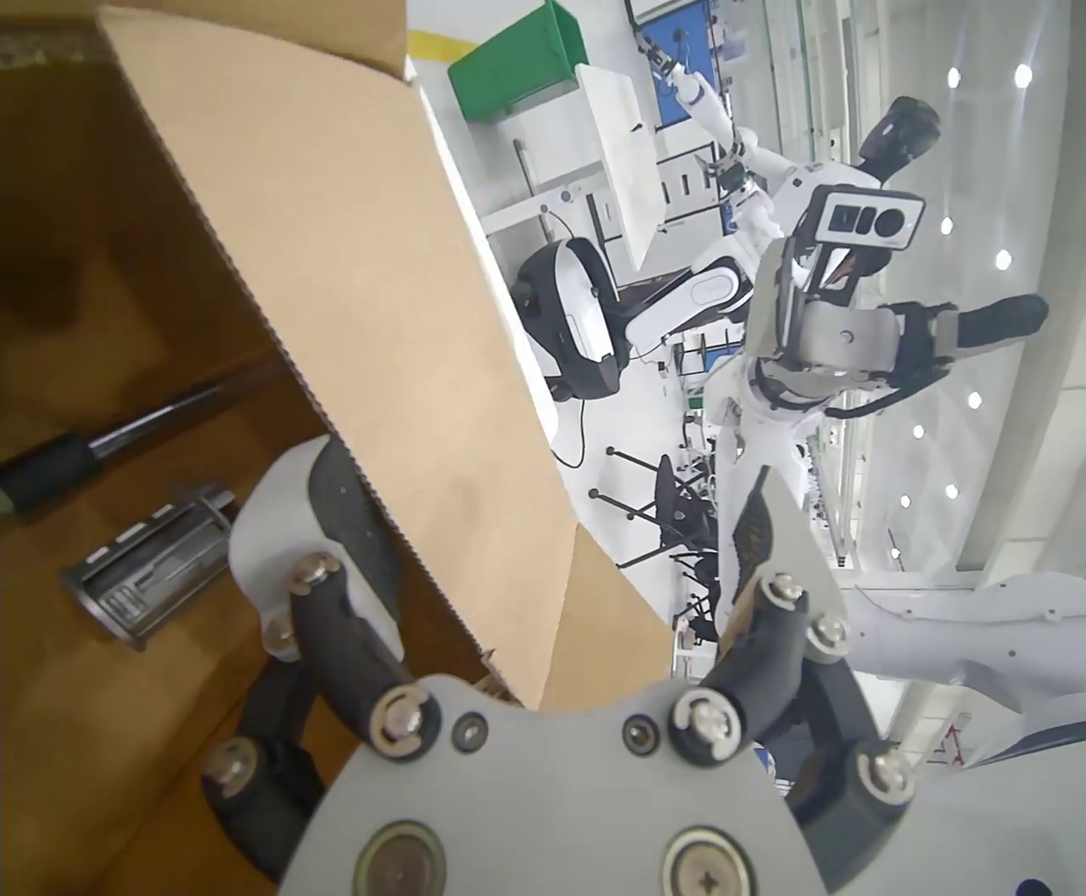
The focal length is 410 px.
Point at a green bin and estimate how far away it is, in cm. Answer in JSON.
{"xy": [526, 66], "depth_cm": 137.4}
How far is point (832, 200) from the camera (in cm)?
25.6
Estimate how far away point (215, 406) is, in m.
0.207
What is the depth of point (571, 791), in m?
0.051
